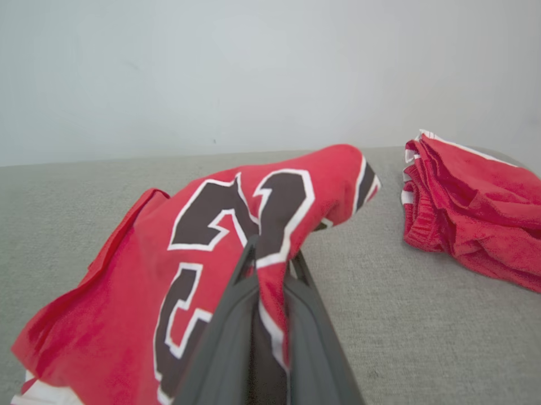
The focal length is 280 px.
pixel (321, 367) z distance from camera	0.055 meters
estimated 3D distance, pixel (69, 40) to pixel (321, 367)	0.728 meters
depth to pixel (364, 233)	0.251 meters
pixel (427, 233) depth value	0.219 meters
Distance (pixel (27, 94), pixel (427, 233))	0.832 meters
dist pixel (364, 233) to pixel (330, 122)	0.425 meters
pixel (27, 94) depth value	0.618 meters
